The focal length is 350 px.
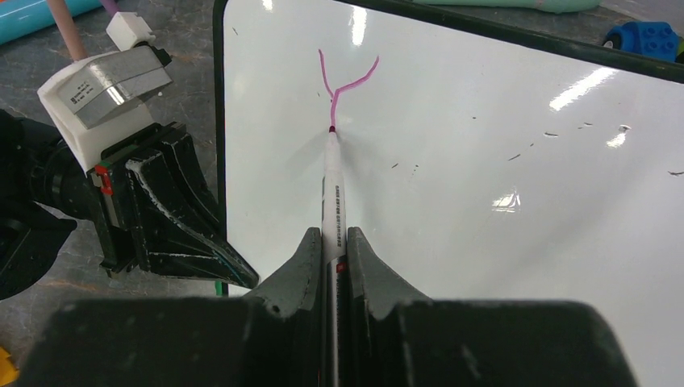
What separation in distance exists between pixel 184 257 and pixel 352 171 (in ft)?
0.490

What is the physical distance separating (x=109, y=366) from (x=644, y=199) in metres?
0.203

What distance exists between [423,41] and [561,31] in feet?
1.155

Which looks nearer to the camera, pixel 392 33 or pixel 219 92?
pixel 392 33

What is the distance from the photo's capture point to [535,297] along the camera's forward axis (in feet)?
0.662

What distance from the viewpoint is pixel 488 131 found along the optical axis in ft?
0.526

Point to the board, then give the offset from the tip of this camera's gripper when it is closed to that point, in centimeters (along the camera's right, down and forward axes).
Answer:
[499, 121], offset (7.3, -5.0, 0.8)

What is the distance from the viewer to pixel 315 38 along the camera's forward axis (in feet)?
0.525

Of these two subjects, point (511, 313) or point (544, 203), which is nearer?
point (511, 313)

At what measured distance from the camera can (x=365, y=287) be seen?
0.084 metres

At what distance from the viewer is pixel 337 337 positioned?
3.52 inches

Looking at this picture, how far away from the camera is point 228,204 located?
23.1cm

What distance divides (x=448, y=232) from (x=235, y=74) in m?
0.143

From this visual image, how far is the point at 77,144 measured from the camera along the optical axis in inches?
7.70

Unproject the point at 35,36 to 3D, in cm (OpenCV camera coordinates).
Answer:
(-36.0, -18.7, 40.8)

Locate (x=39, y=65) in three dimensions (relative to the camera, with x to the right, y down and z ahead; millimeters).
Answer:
(-349, -150, 400)

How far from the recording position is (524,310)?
3.4 cm

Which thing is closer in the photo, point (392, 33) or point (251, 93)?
point (392, 33)

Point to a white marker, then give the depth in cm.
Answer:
(332, 193), 14.1 cm
